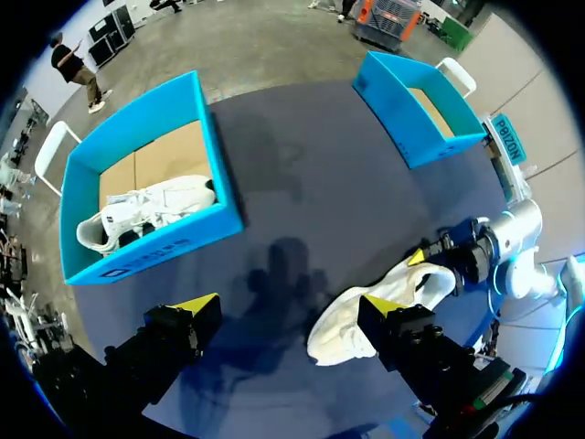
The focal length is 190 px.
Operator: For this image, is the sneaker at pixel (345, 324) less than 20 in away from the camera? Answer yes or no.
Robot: Yes.
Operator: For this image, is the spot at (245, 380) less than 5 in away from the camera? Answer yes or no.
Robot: No.
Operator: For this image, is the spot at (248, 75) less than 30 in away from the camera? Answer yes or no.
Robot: No.
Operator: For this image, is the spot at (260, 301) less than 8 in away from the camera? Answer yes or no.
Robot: No.
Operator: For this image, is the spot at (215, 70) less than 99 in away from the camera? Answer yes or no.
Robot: Yes.
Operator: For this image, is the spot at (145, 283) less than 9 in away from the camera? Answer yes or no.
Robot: No.
